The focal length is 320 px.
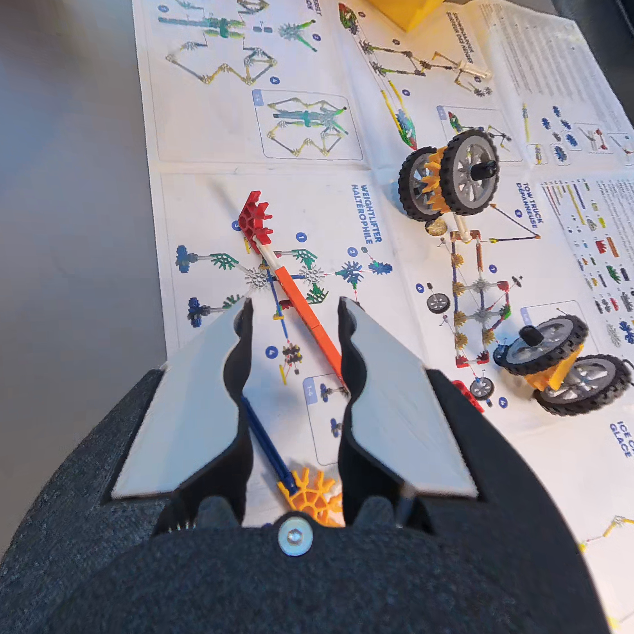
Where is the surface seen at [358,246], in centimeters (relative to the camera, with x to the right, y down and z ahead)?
(2.6, -4.4, 20.5)

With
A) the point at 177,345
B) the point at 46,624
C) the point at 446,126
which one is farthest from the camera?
the point at 446,126

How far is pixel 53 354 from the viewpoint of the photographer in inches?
5.42

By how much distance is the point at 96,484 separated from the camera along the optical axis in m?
0.06

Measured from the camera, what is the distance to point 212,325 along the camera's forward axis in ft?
0.36

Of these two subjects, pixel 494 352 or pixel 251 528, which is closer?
pixel 251 528

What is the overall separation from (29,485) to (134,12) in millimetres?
284

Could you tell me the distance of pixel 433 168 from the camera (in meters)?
0.20

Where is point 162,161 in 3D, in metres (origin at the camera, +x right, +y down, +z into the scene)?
(-0.091, -0.090, 0.184)

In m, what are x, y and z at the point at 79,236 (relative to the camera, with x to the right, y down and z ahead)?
(-0.123, -0.041, 0.158)

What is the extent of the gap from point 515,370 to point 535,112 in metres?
0.25

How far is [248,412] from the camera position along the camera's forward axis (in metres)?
0.15

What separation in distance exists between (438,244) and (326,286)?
0.09 metres

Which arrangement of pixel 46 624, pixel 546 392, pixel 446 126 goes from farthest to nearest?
pixel 446 126 → pixel 546 392 → pixel 46 624

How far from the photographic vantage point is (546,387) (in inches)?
8.03

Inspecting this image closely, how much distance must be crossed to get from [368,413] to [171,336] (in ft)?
0.38

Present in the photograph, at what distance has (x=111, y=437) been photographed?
0.07 metres

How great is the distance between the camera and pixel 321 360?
174 millimetres

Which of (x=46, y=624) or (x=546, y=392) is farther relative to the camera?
(x=546, y=392)

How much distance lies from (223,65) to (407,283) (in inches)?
7.55

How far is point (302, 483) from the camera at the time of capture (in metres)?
0.14

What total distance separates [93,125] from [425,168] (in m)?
0.20

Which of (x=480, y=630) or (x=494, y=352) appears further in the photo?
(x=494, y=352)
